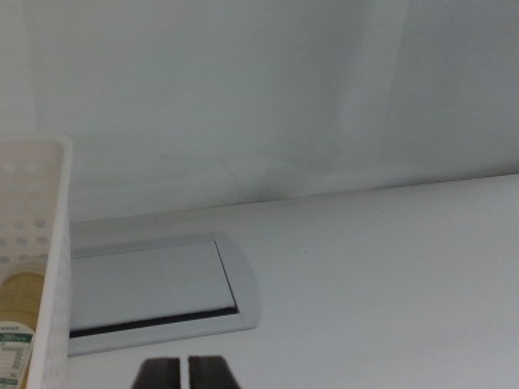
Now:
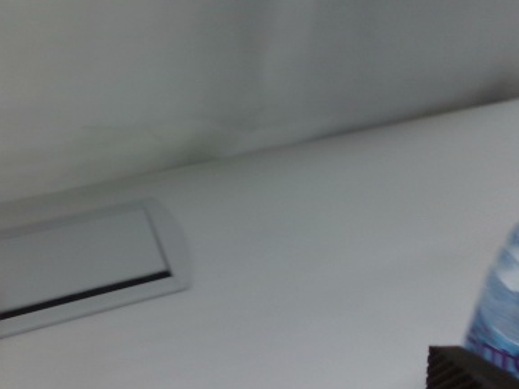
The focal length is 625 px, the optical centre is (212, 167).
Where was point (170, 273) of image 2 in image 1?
[237, 310]
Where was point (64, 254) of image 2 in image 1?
[134, 278]
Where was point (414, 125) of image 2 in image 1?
[492, 182]
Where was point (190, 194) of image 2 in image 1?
[259, 231]
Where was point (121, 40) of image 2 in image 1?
[207, 77]
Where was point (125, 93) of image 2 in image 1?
[205, 127]
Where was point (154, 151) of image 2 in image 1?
[226, 186]
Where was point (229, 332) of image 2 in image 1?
[293, 375]
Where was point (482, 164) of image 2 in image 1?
out of view
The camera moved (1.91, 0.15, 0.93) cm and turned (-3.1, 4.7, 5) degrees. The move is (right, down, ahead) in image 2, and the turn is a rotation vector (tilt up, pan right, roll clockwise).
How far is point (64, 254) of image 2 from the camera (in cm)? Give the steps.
Match in image 1: (134, 278)
Lens distortion: small
Without the rotation = (134, 278) rotated by (3.1, -4.7, -5) degrees = (91, 253)
Disparity in x = 91 − 64 = 27 px
Pixels from centre = 91 − 212 = -121 px
Depth = (focal length × move right − pixels from centre × move ahead) / disparity = (625 × 1.91 − (-121) × 0.93) / 27 = (1193.75 − (-112.53)) / 27 = 1306.28 / 27 = 48.4 cm
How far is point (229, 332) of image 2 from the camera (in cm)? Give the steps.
Match in image 1: (293, 375)
Lens distortion: small
Without the rotation = (293, 375) rotated by (3.1, -4.7, -5) degrees = (256, 331)
Disparity in x = 256 − 229 = 27 px
Pixels from centre = 256 − 212 = 44 px
Depth = (focal length × move right − pixels from centre × move ahead) / disparity = (625 × 1.91 − 44 × 0.93) / 27 = (1193.75 − 40.92) / 27 = 1152.83 / 27 = 42.7 cm
